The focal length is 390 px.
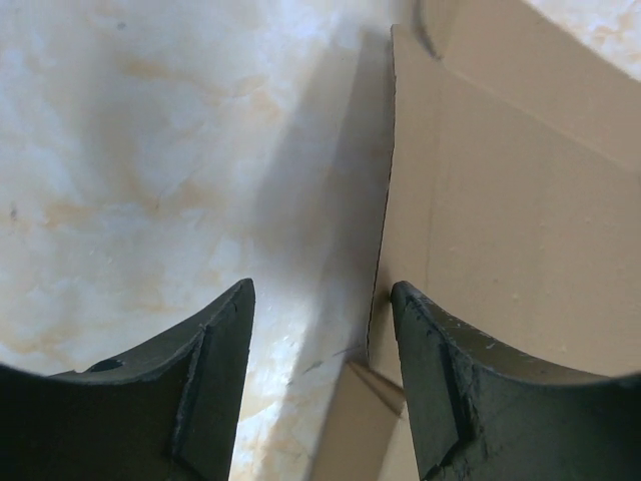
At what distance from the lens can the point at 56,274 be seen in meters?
0.171

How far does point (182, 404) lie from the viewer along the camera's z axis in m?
0.075

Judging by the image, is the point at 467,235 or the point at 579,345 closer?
the point at 467,235

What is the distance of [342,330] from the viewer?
0.744ft

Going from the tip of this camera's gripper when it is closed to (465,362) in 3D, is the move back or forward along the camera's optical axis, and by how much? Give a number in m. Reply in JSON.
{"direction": "back", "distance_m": 0.073}

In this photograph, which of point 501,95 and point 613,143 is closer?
point 501,95

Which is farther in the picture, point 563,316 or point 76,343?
point 563,316

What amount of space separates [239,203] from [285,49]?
0.263ft

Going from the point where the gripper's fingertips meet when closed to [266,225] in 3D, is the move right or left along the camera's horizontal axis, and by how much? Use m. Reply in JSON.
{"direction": "left", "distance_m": 0.031}

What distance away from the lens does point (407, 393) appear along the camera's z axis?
0.124 m

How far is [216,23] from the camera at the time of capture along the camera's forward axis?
0.180 m

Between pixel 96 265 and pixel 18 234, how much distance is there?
0.032 metres

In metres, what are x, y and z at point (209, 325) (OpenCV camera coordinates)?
(-0.029, 0.021, 0.099)

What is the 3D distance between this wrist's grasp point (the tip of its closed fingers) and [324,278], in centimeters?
6.9

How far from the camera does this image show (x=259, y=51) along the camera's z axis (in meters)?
0.189

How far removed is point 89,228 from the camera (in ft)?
0.567

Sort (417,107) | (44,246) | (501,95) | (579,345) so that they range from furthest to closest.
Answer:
(579,345)
(501,95)
(417,107)
(44,246)

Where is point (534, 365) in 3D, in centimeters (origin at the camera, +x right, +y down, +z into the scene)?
(4.0, 2.4, 7.4)

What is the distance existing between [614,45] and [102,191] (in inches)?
13.49

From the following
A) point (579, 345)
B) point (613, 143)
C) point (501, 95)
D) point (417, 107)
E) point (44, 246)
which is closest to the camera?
point (44, 246)

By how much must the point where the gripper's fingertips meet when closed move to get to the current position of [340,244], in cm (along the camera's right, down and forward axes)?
(0.7, -1.7, 7.0)

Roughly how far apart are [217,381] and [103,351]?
4.54 inches

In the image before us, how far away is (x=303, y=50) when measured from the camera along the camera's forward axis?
0.645ft

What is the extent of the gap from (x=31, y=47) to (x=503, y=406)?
0.668ft

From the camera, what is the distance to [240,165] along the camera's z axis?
0.193 meters

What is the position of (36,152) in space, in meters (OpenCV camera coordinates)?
(-0.121, -0.037, 0.162)

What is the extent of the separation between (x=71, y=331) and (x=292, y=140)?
137 mm
